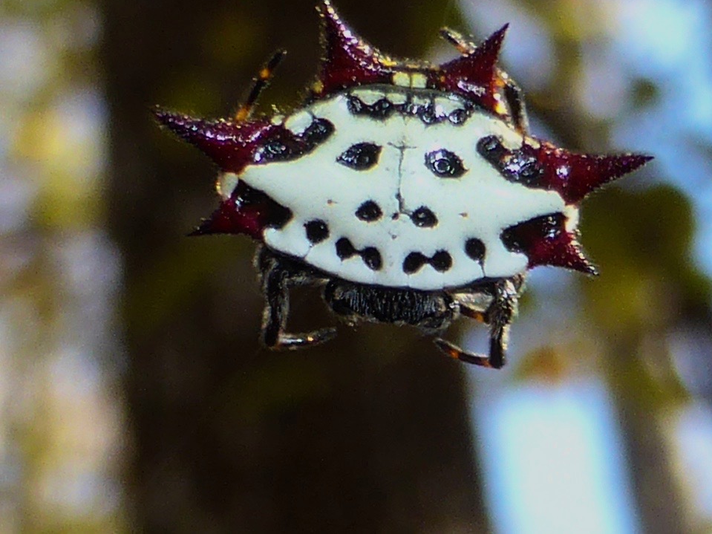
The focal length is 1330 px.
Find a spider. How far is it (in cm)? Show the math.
Position in the image: (400, 191)
Edge pixels: (159, 119), (644, 162)
Size in pixels = sqrt((644 - 159)^2 + (162 - 119)^2) = 487 px
Actual size ≈ 1.2 cm
Depth = focal length * actual size / size in pixels = 1330 * 1.2 / 487 = 3.3 cm
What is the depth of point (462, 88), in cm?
3.3
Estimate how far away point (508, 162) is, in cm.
3.3
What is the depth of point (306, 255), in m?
0.033
